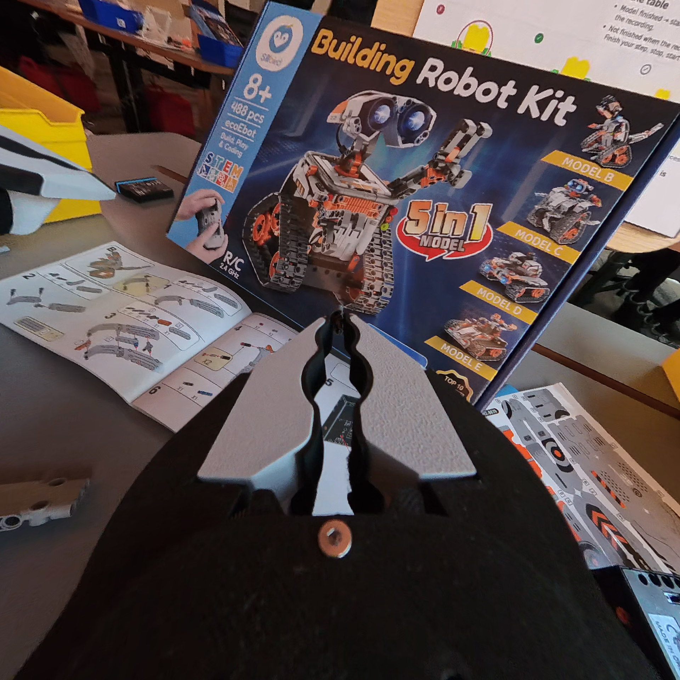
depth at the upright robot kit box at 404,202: 8.0 inches.
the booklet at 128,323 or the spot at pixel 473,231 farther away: The booklet at 128,323.
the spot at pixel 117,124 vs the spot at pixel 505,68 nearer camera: The spot at pixel 505,68.
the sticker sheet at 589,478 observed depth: 8.8 inches.
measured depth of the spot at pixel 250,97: 9.8 inches.
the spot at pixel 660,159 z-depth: 6.3 inches.
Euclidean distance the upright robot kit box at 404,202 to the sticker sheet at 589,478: 10.1 inches.
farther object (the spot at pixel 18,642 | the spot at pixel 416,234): The spot at pixel 416,234.
